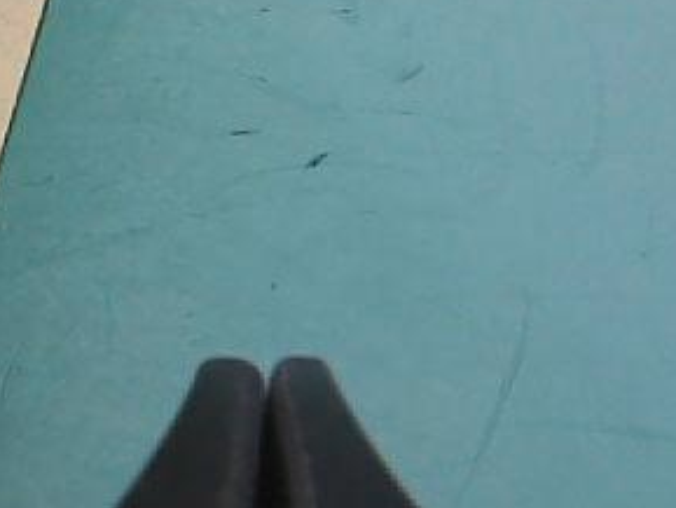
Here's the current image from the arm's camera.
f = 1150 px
- measured distance the surface at 162,239 to the surface at 333,495: 167 mm
- more remote of the surface at 333,495 and the surface at 564,76: The surface at 564,76
- point-to-point distance the surface at 490,249–the surface at 534,485: 51 mm
